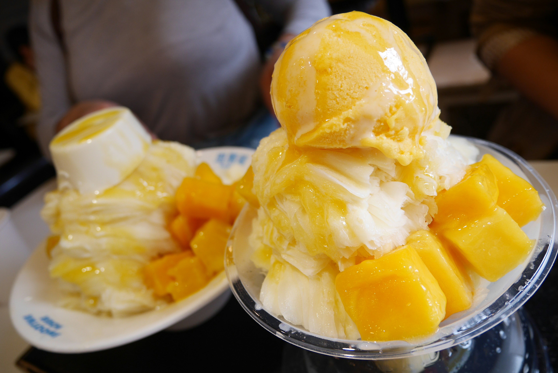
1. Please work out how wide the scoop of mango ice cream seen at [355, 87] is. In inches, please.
2.5
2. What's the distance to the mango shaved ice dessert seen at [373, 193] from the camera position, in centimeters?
16.2
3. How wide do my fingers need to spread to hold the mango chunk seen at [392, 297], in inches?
1.6
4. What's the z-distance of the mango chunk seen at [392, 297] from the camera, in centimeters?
14.5
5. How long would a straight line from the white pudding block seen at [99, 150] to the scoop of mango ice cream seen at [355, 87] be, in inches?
6.4
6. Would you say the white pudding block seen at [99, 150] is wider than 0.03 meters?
yes
